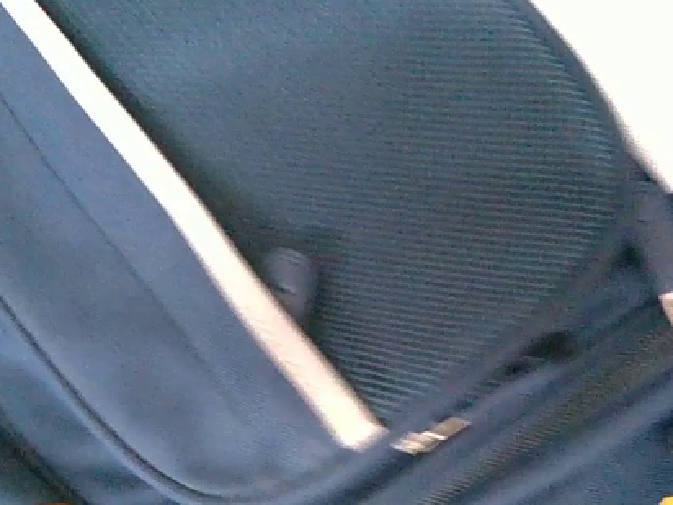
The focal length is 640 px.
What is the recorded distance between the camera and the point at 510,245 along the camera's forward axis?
0.458 feet

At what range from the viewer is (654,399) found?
14.4cm

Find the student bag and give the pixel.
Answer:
[324, 110]

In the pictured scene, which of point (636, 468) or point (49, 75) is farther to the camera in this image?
point (49, 75)

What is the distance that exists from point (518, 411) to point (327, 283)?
5.4 cm

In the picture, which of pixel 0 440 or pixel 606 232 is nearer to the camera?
pixel 606 232

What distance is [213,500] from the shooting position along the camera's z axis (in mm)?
168

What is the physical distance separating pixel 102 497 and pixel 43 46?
0.442 feet

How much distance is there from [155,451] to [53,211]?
0.074 m

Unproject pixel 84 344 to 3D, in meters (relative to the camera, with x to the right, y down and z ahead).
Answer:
(-0.071, 0.026, 0.181)

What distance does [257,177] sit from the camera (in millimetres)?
161

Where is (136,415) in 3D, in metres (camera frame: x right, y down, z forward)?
(-0.056, 0.045, 0.177)

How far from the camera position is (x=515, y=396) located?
145mm

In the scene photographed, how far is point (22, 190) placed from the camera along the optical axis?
0.190 m

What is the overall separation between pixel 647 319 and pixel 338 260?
0.239 feet

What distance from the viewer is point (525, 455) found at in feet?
0.501

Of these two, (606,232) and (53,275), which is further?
(53,275)

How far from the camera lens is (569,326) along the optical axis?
0.463 ft
